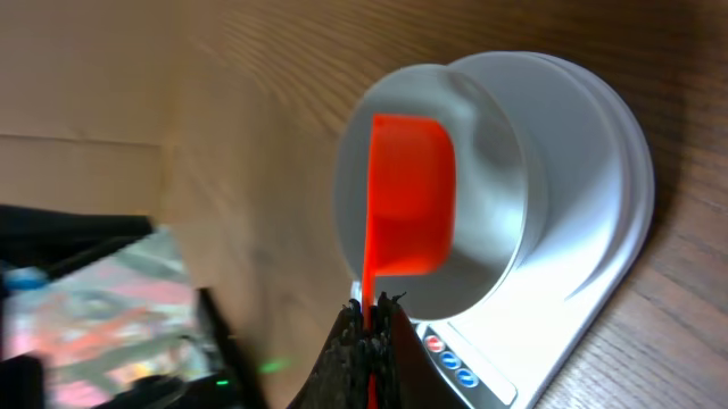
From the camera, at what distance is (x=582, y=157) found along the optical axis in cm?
15.5

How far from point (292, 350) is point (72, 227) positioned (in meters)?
0.29

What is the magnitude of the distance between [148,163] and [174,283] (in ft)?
1.28

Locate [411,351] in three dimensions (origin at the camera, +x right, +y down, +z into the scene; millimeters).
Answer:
(9, 28, 68)

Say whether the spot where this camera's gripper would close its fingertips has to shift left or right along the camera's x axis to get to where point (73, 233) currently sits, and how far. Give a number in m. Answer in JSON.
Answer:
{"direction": "left", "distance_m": 0.162}

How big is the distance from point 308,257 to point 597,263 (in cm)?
29.4

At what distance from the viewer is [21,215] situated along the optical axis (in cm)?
19.3

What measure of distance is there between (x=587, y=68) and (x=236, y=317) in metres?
0.55

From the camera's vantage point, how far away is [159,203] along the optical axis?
36.83 inches

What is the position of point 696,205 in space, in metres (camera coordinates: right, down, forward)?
(0.145, 0.001, 0.158)

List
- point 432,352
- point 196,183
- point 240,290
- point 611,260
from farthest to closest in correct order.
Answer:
point 196,183 > point 240,290 > point 432,352 > point 611,260

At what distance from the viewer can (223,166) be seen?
59.1 cm

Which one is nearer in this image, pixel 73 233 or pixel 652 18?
pixel 652 18

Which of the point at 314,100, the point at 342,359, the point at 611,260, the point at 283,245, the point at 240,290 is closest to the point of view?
the point at 342,359

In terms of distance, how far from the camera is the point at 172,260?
3.398ft

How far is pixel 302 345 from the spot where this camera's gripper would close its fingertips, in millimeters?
353

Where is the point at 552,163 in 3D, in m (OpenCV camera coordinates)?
(0.085, -0.018, 0.163)

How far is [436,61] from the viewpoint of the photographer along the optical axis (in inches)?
10.38

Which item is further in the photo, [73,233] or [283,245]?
[283,245]

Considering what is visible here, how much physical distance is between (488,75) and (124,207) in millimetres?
952

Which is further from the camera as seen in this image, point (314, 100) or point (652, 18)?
point (314, 100)

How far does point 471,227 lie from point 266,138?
0.34 m

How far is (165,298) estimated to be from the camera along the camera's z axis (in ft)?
3.52

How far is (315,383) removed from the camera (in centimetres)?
6.4

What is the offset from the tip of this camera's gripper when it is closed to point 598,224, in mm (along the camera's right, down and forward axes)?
(99, -26, 58)

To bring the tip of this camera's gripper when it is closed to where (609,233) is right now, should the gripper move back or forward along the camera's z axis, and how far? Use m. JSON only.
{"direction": "forward", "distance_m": 0.056}

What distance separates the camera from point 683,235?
162 millimetres
